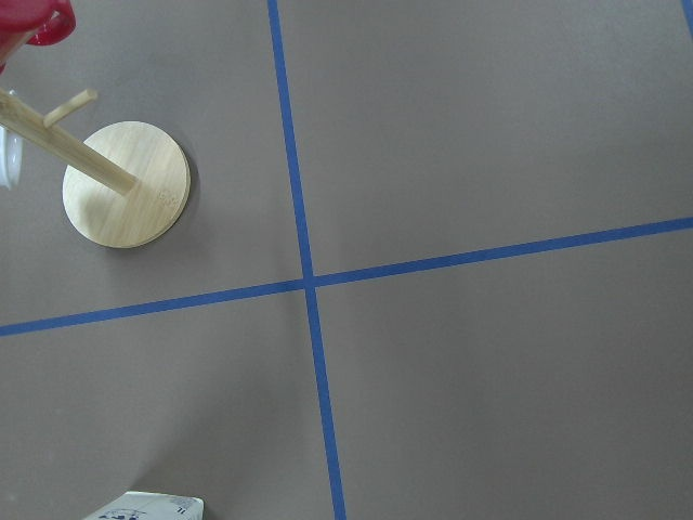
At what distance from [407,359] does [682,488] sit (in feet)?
0.822

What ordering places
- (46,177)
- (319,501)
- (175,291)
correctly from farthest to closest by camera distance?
1. (46,177)
2. (175,291)
3. (319,501)

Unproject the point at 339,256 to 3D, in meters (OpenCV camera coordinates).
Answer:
(-0.007, -0.006, 0.474)

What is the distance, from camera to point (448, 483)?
43.5 centimetres

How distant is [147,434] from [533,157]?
17.35 inches

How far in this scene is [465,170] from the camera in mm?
476

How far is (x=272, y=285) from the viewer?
47.5cm

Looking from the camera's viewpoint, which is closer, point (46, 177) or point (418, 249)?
point (418, 249)

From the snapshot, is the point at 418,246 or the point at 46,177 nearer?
the point at 418,246

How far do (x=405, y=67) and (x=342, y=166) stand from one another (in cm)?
11.7

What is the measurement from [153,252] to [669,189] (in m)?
0.486

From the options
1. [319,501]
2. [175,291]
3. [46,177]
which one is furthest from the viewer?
[46,177]

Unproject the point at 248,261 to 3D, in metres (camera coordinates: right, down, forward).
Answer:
(-0.094, -0.001, 0.481)

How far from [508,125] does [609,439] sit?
295 millimetres

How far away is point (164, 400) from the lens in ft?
1.532

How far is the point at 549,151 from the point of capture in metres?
0.472

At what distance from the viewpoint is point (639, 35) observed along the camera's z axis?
1.580 feet

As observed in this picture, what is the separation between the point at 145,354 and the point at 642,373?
448mm

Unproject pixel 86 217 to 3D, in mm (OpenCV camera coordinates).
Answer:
(-254, -45, 490)

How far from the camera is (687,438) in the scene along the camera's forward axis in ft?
1.390

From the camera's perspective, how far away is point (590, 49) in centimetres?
48.4

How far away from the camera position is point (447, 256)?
0.465 metres

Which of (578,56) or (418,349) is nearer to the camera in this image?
(418,349)
